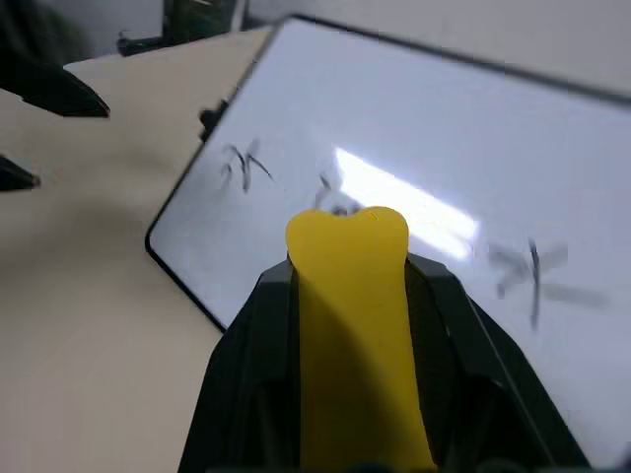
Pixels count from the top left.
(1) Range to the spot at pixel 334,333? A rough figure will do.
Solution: approximately 9 cm
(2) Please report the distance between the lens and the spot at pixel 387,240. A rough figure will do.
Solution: approximately 10 cm
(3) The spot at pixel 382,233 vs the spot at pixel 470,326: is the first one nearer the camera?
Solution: no
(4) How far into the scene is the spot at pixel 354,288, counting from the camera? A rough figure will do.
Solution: approximately 9 cm
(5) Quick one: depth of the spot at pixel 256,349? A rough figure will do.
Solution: approximately 7 cm
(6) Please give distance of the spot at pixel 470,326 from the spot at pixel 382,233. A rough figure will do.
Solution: approximately 3 cm
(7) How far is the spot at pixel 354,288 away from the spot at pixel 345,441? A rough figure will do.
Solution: approximately 3 cm
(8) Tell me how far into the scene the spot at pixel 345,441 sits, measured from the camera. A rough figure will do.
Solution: approximately 8 cm
